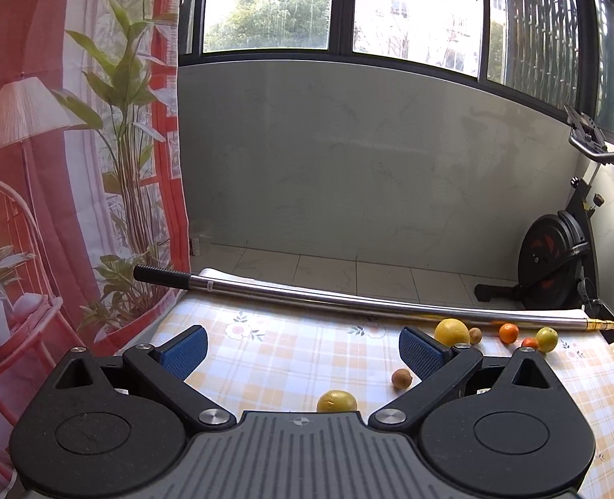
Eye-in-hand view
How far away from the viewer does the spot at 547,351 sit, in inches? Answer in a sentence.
The spot at 547,351 is at a depth of 15.3 in.
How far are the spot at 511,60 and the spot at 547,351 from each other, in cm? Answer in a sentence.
The 3D distance between the spot at 511,60 and the spot at 547,351 comes to 154.6 cm.
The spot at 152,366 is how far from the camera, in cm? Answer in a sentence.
The distance from the camera to the spot at 152,366 is 8.0 cm.
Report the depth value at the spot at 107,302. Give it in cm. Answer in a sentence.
From where the picture was taken, the spot at 107,302 is about 65.3 cm away.
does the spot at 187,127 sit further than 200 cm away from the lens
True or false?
false
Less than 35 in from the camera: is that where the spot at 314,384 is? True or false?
true
